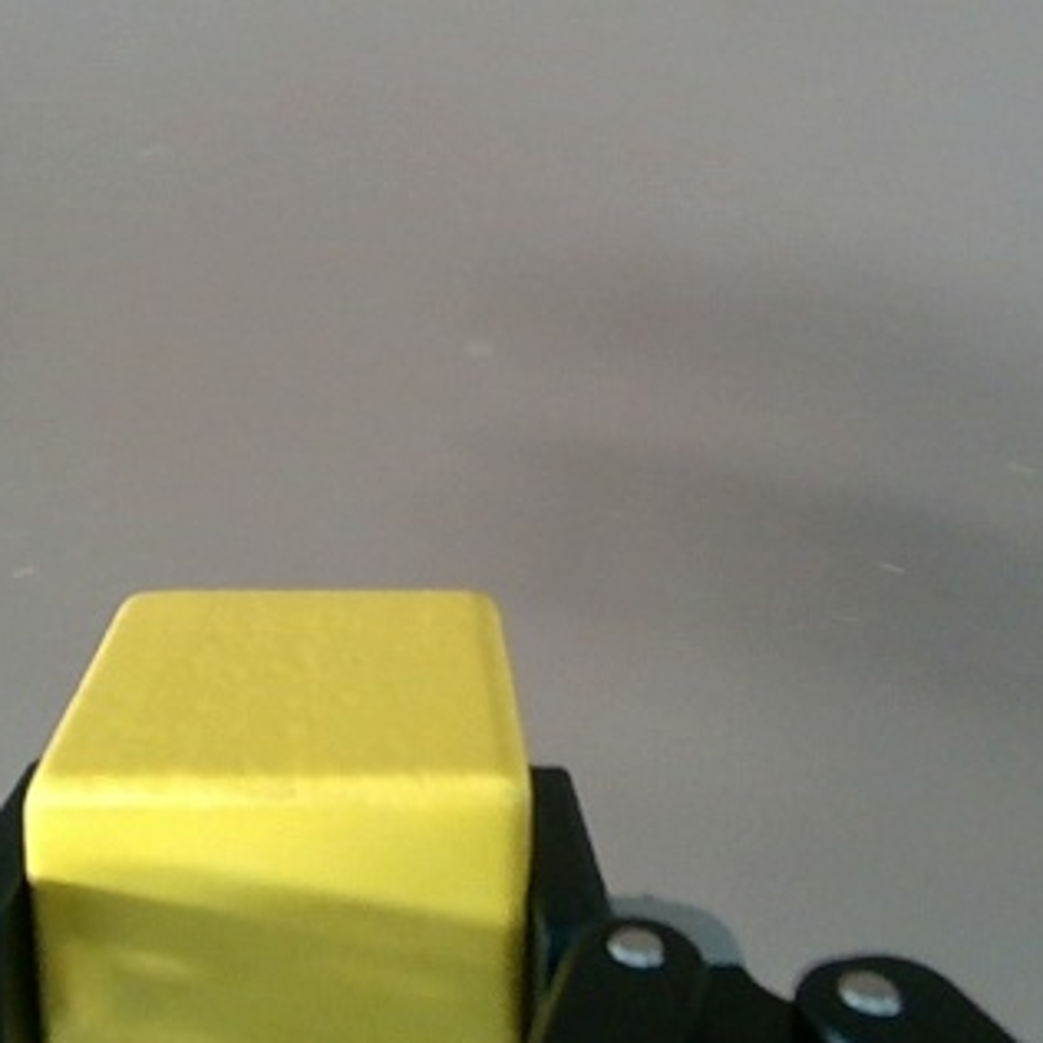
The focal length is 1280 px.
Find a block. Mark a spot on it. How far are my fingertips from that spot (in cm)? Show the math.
Where the fingertips would meet: pixel (307, 836), depth: about 16.4 cm
Block: pixel (275, 810), depth: about 12.0 cm
Forward = object depth - fingertip depth = 12.0 - 16.4 = -4.4 cm
Right of the fingertips: about 0.0 cm
Down from the fingertips: about -1.8 cm
Distance = sqrt(forward^2 + right^2 + down^2) = sqrt((-4.4)^2 + 0.0^2 + (-1.8)^2) = 4.8 cm
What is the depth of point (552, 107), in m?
0.415
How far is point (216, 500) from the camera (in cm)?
46.8
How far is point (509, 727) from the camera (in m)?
0.133
